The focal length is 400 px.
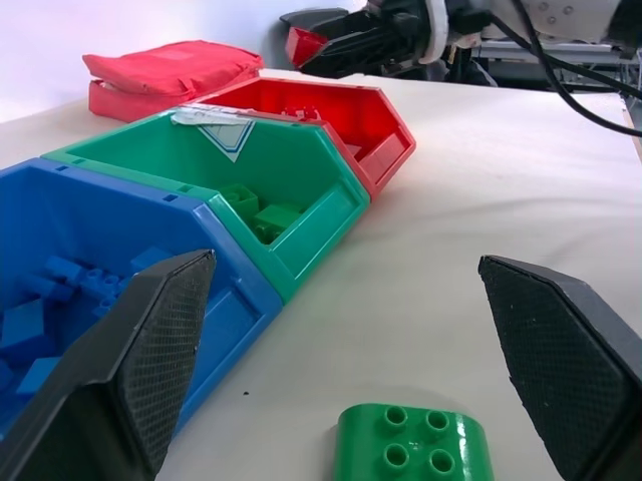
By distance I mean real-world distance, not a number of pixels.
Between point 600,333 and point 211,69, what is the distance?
0.583 meters

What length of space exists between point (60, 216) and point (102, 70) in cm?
37.4

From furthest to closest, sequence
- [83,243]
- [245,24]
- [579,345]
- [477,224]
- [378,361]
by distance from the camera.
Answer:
[245,24] → [477,224] → [83,243] → [378,361] → [579,345]

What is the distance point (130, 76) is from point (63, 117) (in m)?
0.165

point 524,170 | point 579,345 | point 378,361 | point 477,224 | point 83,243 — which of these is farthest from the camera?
point 524,170

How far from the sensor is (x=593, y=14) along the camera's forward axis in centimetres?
26.3

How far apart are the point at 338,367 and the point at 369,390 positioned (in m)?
0.020

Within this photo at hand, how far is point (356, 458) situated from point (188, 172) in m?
0.272

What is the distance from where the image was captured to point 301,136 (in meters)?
0.285

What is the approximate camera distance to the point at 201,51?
0.615 m

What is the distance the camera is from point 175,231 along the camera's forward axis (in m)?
0.195

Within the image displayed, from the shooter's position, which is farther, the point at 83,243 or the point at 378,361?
the point at 83,243

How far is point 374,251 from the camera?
0.283 metres

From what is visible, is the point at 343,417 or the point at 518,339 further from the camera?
the point at 343,417

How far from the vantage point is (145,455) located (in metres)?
0.064

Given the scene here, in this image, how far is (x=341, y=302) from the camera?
0.789 ft

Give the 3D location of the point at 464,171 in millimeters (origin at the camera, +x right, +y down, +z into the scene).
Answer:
(142, -69, 387)

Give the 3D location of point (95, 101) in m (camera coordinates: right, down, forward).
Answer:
(-0.326, -0.204, 0.569)

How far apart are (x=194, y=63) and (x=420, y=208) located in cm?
41.9

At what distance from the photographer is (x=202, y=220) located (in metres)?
0.184

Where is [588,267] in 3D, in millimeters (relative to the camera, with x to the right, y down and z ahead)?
(175, 17, 256)

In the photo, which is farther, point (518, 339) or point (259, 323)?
point (259, 323)

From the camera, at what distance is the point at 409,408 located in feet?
0.530
